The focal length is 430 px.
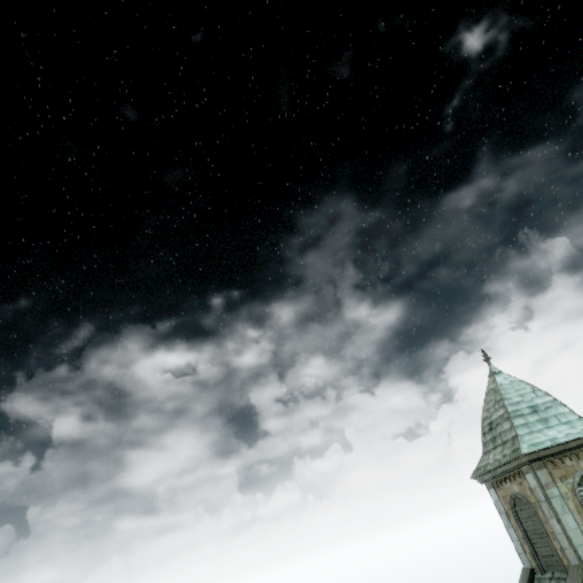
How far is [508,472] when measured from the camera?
2191 cm

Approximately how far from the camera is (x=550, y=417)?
73.7 feet

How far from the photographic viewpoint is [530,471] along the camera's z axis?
20.5 meters

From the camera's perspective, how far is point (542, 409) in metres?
22.9

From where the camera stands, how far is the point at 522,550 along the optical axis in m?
22.0

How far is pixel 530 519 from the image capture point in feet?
69.3

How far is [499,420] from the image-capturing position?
927 inches

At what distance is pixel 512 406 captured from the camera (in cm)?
2301

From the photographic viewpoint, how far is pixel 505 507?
900 inches

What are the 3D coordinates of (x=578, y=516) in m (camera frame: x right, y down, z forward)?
(13.54, 10.86, 19.15)

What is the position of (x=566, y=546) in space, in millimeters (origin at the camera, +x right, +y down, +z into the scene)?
(12786, 12054, 18823)
